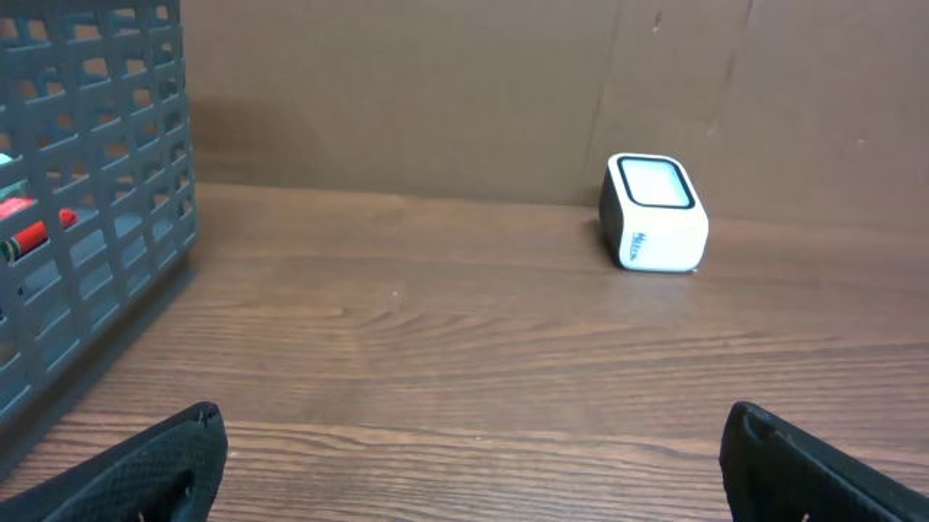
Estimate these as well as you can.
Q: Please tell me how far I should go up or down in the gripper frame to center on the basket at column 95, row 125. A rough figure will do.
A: up: 2 cm
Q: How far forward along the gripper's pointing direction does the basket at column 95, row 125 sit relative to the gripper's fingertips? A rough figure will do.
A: 22 cm
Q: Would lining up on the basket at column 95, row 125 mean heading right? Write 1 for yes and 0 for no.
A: 0
